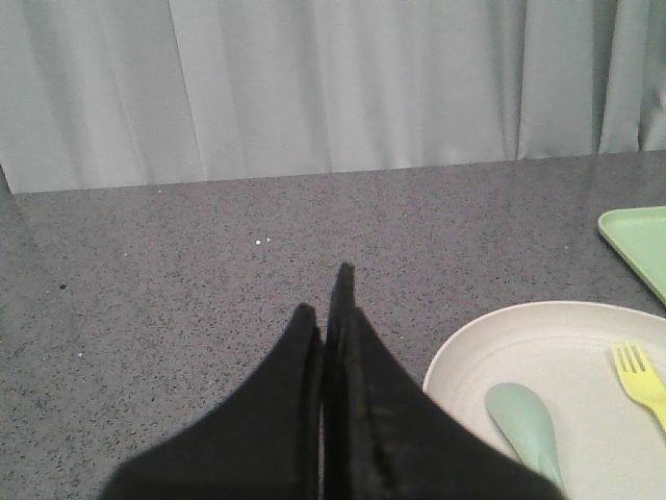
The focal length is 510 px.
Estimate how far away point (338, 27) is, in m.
0.635
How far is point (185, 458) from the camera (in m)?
0.060
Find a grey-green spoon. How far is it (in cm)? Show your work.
Pixel: (518, 411)
Opposite edges: (499, 384), (560, 472)
Apparent span = sqrt((560 - 499)^2 + (472 - 384)^2) = 107 px
Physical span ≈ 6.6 cm
Depth = focal length * physical span / apparent span = 510 * 6.6 / 107 = 31.5 cm
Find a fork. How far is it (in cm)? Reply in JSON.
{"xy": [639, 379], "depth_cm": 35.4}
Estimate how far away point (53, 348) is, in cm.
44.4
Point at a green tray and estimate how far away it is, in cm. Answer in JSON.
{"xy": [635, 231], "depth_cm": 52.1}
